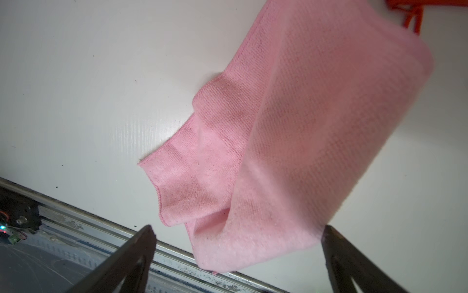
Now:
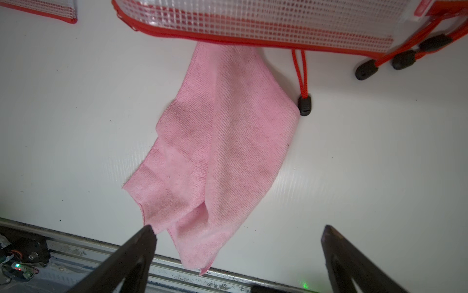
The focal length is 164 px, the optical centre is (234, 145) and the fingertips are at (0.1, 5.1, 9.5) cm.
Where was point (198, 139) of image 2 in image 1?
[248, 125]
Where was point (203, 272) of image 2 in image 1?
[216, 273]
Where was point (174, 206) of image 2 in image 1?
[200, 200]
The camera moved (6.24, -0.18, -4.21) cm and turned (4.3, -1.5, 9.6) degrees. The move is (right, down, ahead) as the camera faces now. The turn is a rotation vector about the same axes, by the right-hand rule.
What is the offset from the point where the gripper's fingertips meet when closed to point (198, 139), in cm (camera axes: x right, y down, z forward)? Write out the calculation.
In image 1: (248, 125)
Lens distortion: small
Without the rotation = (248, 125) rotated by (-4.3, 1.5, -9.6) degrees = (250, 135)
Parallax in x = 250 - 198 = 52 px
Pixels from centre = 250 - 234 = 16 px
Depth = (focal length * move right - pixels from centre * move ahead) / parallax = (164 * 6.24 - 16 * (-4.21)) / 52 = (1023.36 - (-67.36)) / 52 = 1090.72 / 52 = 21.0 cm
Right of the camera = (x - centre x) * depth / focal length = (198 - 234) * 21.0 / 164 = -4.6 cm
Down from the camera = (y - centre y) * depth / focal length = (139 - 145) * 21.0 / 164 = -0.8 cm
Offset = (right, down, depth) - fingertips = (-4.6, -0.8, 21.0) - (0.1, 5.1, 9.5) = (-4.7, -5.9, 11.5) cm
Would closing now pinch that exact spot? no
